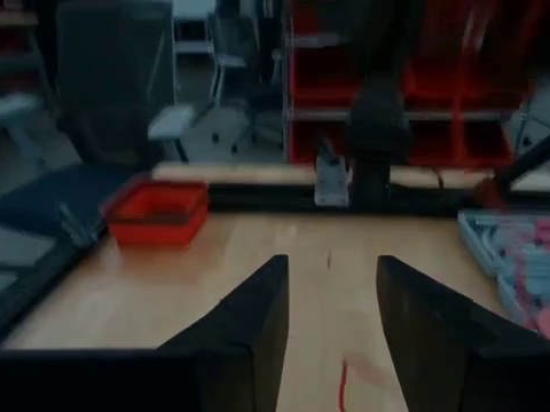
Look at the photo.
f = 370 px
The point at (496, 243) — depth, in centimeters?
approximately 43.3 cm
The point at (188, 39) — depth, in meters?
approximately 4.326 m
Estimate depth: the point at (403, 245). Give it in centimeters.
approximately 47.0 cm
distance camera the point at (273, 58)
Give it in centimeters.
approximately 305.4 cm
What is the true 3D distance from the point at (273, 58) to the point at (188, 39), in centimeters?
approximately 175.0 cm
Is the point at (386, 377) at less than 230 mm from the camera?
no
